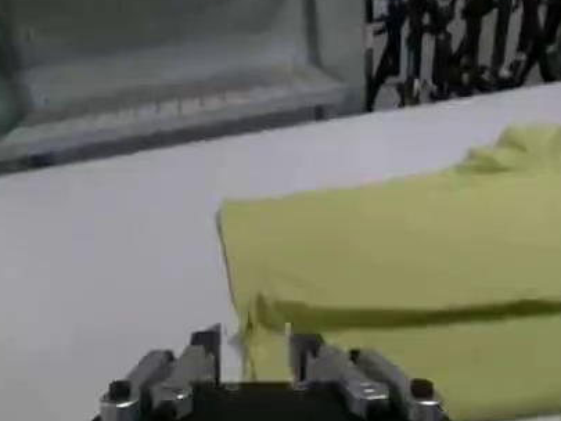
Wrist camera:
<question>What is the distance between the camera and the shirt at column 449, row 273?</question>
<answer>0.364 m.</answer>
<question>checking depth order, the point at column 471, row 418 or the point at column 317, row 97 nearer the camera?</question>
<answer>The point at column 471, row 418.</answer>
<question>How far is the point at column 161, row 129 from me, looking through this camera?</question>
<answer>1.104 m.</answer>
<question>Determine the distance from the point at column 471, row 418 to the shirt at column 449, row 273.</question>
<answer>0.133 m.</answer>
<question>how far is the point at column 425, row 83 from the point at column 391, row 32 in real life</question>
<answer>0.204 m.</answer>
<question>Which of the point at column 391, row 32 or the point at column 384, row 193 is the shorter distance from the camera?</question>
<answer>The point at column 384, row 193.</answer>
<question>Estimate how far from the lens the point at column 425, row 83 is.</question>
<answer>1.276 m.</answer>
